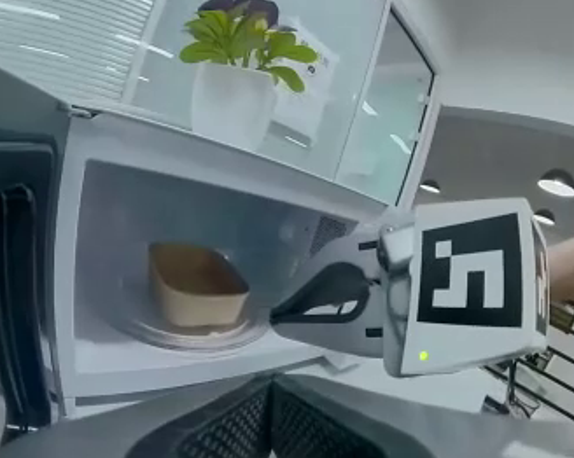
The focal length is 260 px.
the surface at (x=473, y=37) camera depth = 193.9 centimetres
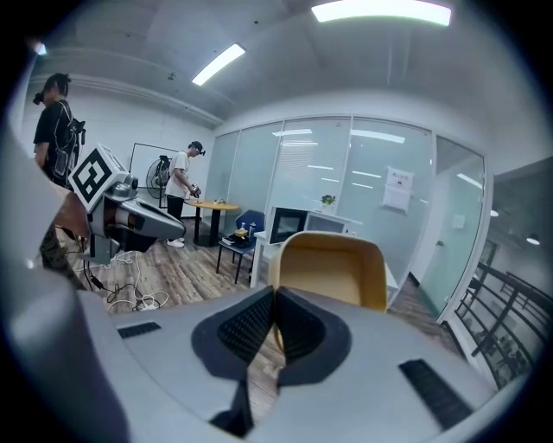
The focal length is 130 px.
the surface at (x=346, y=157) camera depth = 146.3 centimetres
